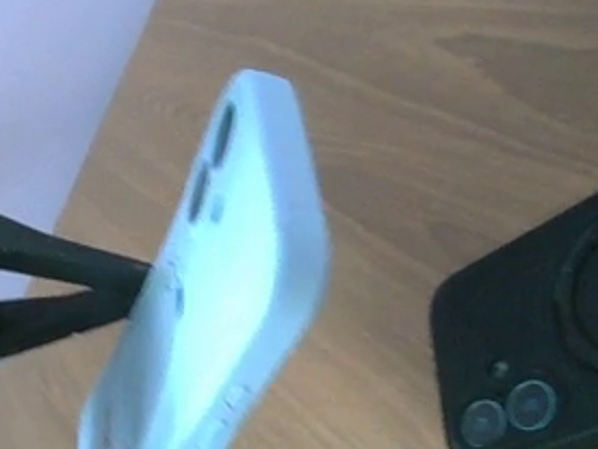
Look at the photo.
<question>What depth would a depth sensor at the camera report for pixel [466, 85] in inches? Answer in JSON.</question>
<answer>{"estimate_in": 14.2}</answer>
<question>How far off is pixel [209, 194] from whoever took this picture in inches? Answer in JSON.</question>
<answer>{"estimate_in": 7.9}</answer>
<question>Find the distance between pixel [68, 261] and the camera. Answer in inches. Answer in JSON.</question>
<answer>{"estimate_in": 9.2}</answer>
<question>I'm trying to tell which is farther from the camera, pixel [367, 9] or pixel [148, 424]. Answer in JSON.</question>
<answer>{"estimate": "pixel [367, 9]"}</answer>
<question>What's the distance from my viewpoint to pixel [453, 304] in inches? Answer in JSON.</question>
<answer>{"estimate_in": 12.0}</answer>
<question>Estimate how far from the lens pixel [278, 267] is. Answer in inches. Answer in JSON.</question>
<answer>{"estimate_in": 6.1}</answer>
